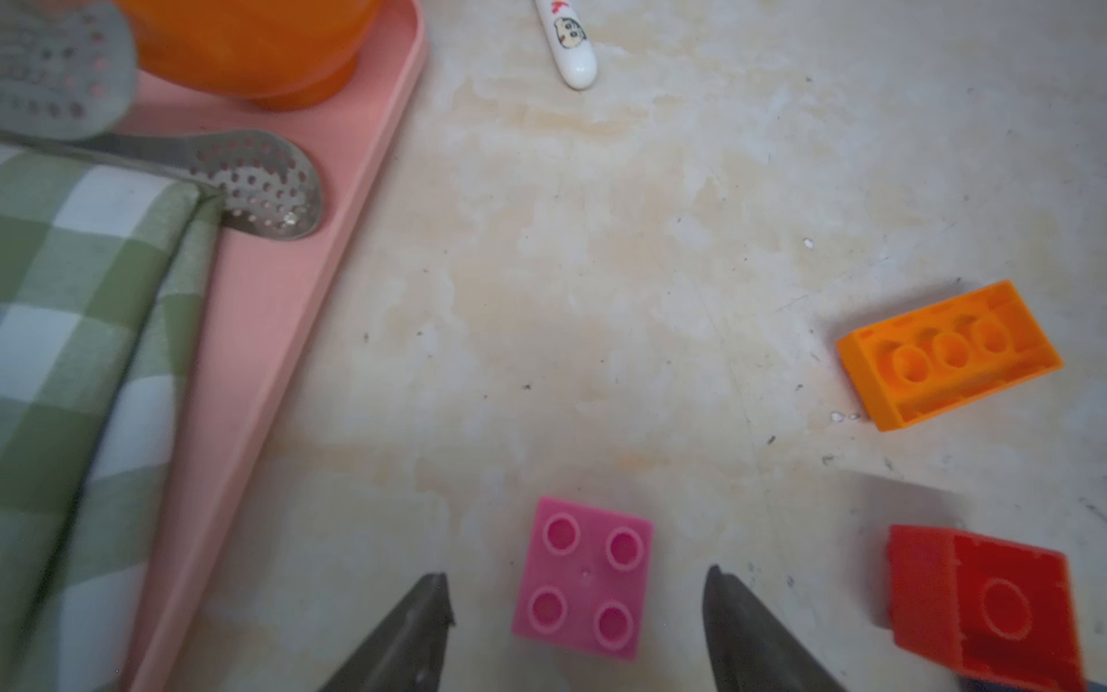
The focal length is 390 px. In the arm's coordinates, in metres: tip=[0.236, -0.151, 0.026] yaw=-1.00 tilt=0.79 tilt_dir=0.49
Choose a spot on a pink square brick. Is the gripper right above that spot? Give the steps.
Pink square brick: at (582, 589)
Spot straight below the gripper: (566, 583)
Error right in the image ~ 0.004 m
Error up in the image ~ -0.001 m
Image right, in the arm's axes = (cos(yaw), sin(yaw)) = (cos(-1.00), sin(-1.00)) = (0.540, -0.841)
Image up, in the arm's axes = (-sin(yaw), cos(yaw)) = (0.841, 0.540)
Move = error right * image right + error up * image up = 0.004 * (0.540, -0.841) + (-0.001) * (0.841, 0.540) = (0.001, -0.004) m
Target = tip + move = (0.236, -0.151) + (0.001, -0.004) = (0.237, -0.155) m
Distance to move = sqrt(0.001**2 + (-0.004)**2) = 0.004 m
Lined up (within 0.02 m)? 0.004 < 0.02, so yes
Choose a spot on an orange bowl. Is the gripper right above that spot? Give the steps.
Orange bowl: at (267, 51)
Spot straight below the gripper: (566, 583)
Error right in the image ~ -0.092 m
Error up in the image ~ 0.139 m
Image right, in the arm's axes = (cos(yaw), sin(yaw)) = (cos(-1.00), sin(-1.00)) = (0.540, -0.841)
Image up, in the arm's axes = (-sin(yaw), cos(yaw)) = (0.841, 0.540)
Move = error right * image right + error up * image up = -0.092 * (0.540, -0.841) + 0.139 * (0.841, 0.540) = (0.067, 0.152) m
Target = tip + move = (0.236, -0.151) + (0.067, 0.152) = (0.303, 0.001) m
Distance to move = sqrt(0.067**2 + 0.152**2) = 0.166 m
Lined up (within 0.02 m)? 0.166 >= 0.02, so no
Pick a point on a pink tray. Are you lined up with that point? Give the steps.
Pink tray: at (271, 279)
Spot straight below the gripper: (566, 583)
Error right in the image ~ -0.099 m
Error up in the image ~ 0.085 m
Image right, in the arm's axes = (cos(yaw), sin(yaw)) = (cos(-1.00), sin(-1.00)) = (0.540, -0.841)
Image up, in the arm's axes = (-sin(yaw), cos(yaw)) = (0.841, 0.540)
Move = error right * image right + error up * image up = -0.099 * (0.540, -0.841) + 0.085 * (0.841, 0.540) = (0.018, 0.129) m
Target = tip + move = (0.236, -0.151) + (0.018, 0.129) = (0.254, -0.022) m
Distance to move = sqrt(0.018**2 + 0.129**2) = 0.130 m
Lined up (within 0.02 m)? 0.130 >= 0.02, so no
